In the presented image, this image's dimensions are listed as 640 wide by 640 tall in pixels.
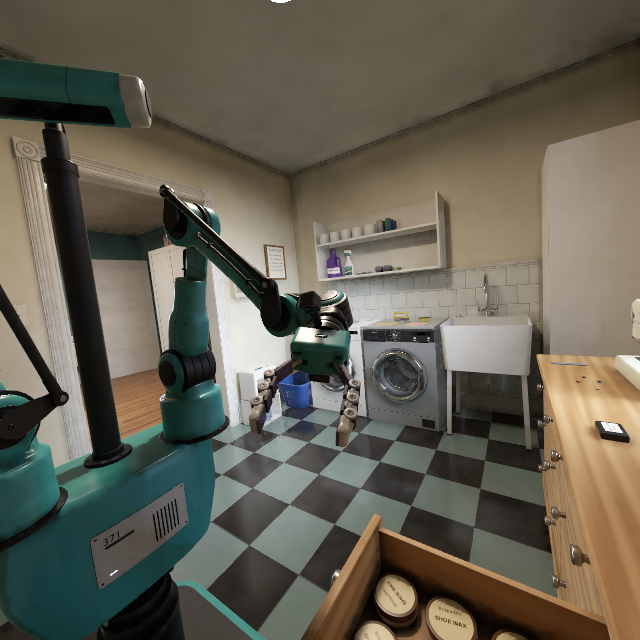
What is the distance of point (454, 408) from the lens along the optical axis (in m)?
2.695

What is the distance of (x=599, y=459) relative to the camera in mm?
624

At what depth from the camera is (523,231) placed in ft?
7.515

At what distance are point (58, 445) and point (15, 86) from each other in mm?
1921

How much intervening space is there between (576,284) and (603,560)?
6.136 ft

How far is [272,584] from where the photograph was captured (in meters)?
1.204

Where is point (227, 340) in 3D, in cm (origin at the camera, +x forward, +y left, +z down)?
(267.2, 85.3, 18.9)

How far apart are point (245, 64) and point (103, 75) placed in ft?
5.352

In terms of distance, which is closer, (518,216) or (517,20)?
(517,20)

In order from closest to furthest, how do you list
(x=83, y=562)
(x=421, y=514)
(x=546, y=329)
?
1. (x=83, y=562)
2. (x=421, y=514)
3. (x=546, y=329)

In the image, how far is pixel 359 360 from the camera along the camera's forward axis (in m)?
2.607

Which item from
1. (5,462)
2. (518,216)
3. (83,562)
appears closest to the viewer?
(5,462)

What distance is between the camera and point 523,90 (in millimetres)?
2180

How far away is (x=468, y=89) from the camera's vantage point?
2180mm

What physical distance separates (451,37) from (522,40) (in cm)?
47.1

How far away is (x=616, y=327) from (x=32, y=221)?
3.376 m

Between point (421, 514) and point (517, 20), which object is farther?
point (517, 20)

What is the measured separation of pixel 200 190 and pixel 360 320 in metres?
1.910

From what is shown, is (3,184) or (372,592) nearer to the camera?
(372,592)

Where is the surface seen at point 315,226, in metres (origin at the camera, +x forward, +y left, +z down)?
(3.057, 0.047, -0.987)

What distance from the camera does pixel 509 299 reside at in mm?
2394

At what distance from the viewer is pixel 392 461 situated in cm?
197.0

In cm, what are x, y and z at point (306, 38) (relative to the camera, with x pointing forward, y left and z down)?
(162.0, 7.6, -157.5)
